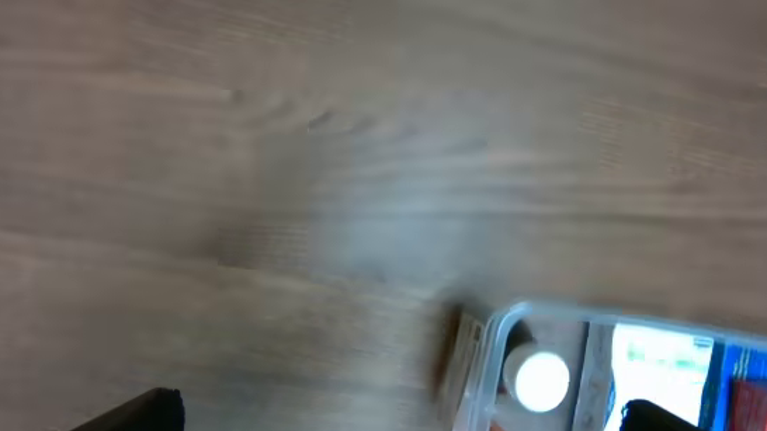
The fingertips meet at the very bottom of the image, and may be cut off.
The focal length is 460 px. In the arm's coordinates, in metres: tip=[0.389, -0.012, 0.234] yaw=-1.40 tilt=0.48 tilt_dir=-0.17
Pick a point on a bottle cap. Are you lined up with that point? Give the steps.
Bottle cap: pixel (540, 379)
Spot straight below the gripper: (340, 298)
Error right in the image: about 0.097 m
Error up in the image: about -0.031 m
Image right, in the arm's axes = (cos(yaw), sin(yaw)) = (cos(-1.40), sin(-1.40)) = (0.170, -0.985)
Image up, in the arm's axes = (-sin(yaw), cos(yaw)) = (0.985, 0.170)
Move = error right * image right + error up * image up = 0.097 * (0.170, -0.985) + (-0.031) * (0.985, 0.170) = (-0.014, -0.101) m
Goal = tip + move = (0.389, -0.012) + (-0.014, -0.101) = (0.375, -0.113) m
Length of the move = sqrt((-0.014)^2 + (-0.101)^2) = 0.102 m
Lined up (within 0.02 m)? 0.102 >= 0.02, so no
